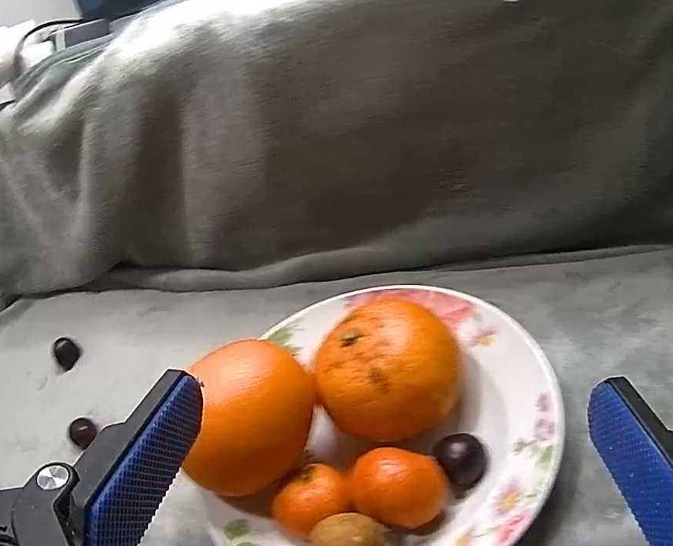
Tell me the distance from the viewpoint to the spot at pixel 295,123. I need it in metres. 0.269
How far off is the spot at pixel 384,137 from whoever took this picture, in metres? 0.269
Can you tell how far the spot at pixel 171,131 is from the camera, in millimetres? 308
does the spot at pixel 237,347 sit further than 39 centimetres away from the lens No.
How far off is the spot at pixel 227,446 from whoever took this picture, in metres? 0.183
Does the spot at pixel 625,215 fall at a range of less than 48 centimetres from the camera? Yes.
